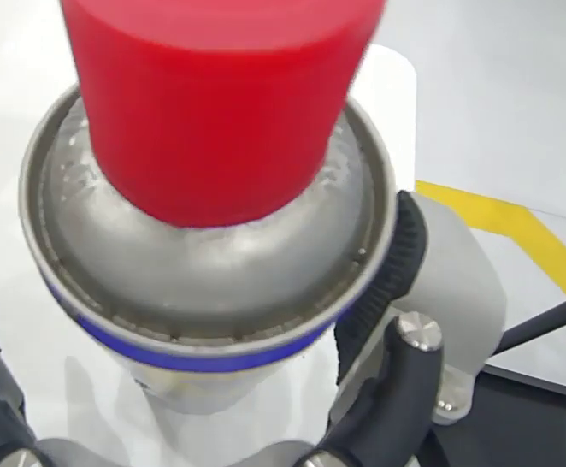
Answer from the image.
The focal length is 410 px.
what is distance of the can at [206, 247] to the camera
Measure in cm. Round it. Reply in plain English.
The camera is separated from the can at [206, 247] by 7 cm.
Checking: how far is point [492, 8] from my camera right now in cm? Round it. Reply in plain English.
The image puts point [492, 8] at a depth of 146 cm.
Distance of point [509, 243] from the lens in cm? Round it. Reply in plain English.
The camera sees point [509, 243] at a depth of 101 cm.
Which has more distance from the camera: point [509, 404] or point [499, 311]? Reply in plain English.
Between point [499, 311] and point [509, 404], the greater distance from the camera belongs to point [509, 404].
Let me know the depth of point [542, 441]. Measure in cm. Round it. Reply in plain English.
Seen from the camera, point [542, 441] lies at a depth of 77 cm.
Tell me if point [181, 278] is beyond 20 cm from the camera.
Nope.
